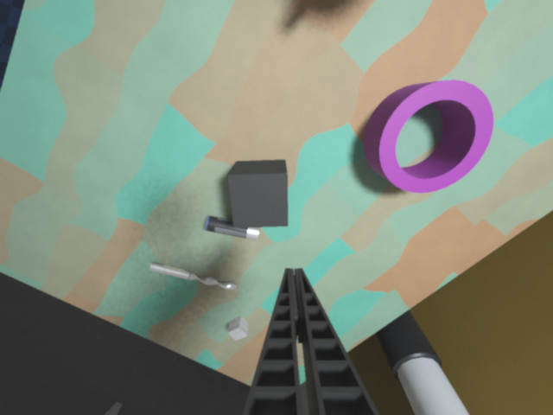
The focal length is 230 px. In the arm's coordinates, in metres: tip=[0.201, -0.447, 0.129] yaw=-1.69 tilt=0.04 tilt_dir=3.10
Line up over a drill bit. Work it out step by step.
Drill bit: pixel (190, 276)
Where the gripper would land: (286, 206)
Error right in the picture: about -0.141 m
Error up in the picture: about -0.141 m
Picture right, in the arm's axes = (cos(yaw), sin(yaw)) = (cos(-1.69), sin(-1.69)) = (-0.119, -0.993)
Picture up, in the arm's axes = (-sin(yaw), cos(yaw)) = (0.993, -0.119)
Move = error right * picture right + error up * picture up = -0.141 * (-0.119, -0.993) + (-0.141) * (0.993, -0.119) = (-0.123, 0.157) m
Goal = tip + move = (0.201, -0.447) + (-0.123, 0.157) = (0.078, -0.290) m
Length of the move = sqrt((-0.123)^2 + 0.157^2) = 0.199 m
Lined up before moving (within 0.02 m)? 0.199 >= 0.02, so no
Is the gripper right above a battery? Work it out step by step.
Battery: pixel (228, 229)
Where the gripper would land: (286, 206)
Error right in the picture: about -0.074 m
Error up in the picture: about -0.052 m
Picture right, in the arm's axes = (cos(yaw), sin(yaw)) = (cos(-1.69), sin(-1.69)) = (-0.119, -0.993)
Picture up, in the arm's axes = (-sin(yaw), cos(yaw)) = (0.993, -0.119)
Move = error right * picture right + error up * picture up = -0.074 * (-0.119, -0.993) + (-0.052) * (0.993, -0.119) = (-0.043, 0.080) m
Goal = tip + move = (0.201, -0.447) + (-0.043, 0.080) = (0.158, -0.367) m
Length of the move = sqrt((-0.043)^2 + 0.080^2) = 0.091 m
Lined up (within 0.02 m)? 0.091 >= 0.02, so no
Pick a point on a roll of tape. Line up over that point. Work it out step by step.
Roll of tape: pixel (453, 144)
Where the gripper would land: (286, 206)
Error right in the picture: about 0.183 m
Error up in the picture: about 0.057 m
Picture right, in the arm's axes = (cos(yaw), sin(yaw)) = (cos(-1.69), sin(-1.69)) = (-0.119, -0.993)
Picture up, in the arm's axes = (-sin(yaw), cos(yaw)) = (0.993, -0.119)
Move = error right * picture right + error up * picture up = 0.183 * (-0.119, -0.993) + 0.057 * (0.993, -0.119) = (0.035, -0.189) m
Goal = tip + move = (0.201, -0.447) + (0.035, -0.189) = (0.236, -0.636) m
Length of the move = sqrt(0.035^2 + (-0.189)^2) = 0.192 m
Lined up before moving (within 0.02 m)? 0.192 >= 0.02, so no
